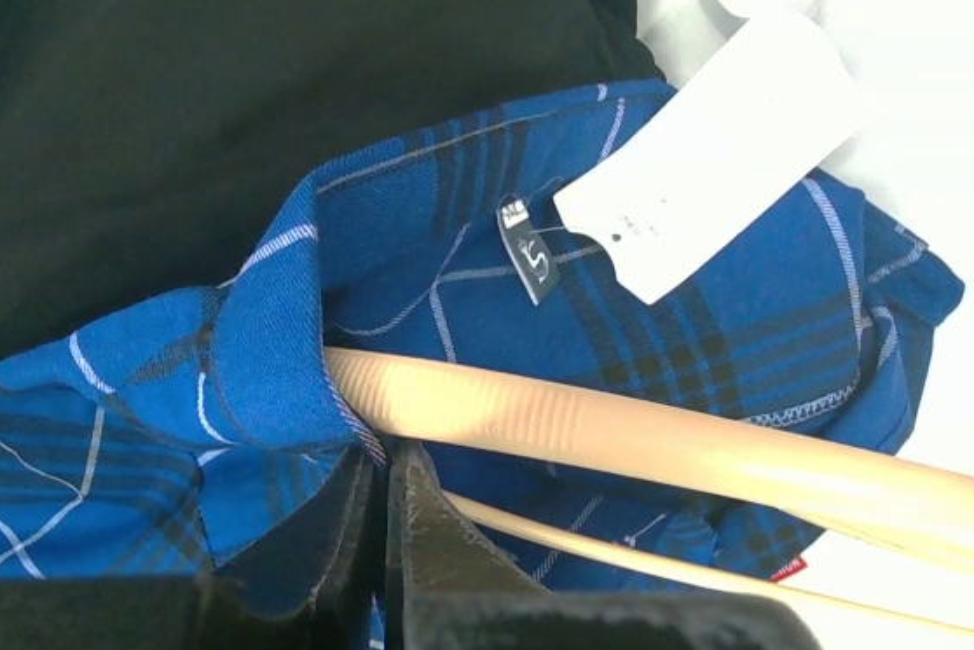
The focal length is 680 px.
What's the span of the white tag seen at [714, 138] along its longest direction?
Taking its longest dimension, the white tag seen at [714, 138] measures about 99 mm.
What's the z-distance of the black garment seen at [119, 121] from the camera?
The black garment seen at [119, 121] appears at a camera distance of 235 mm.
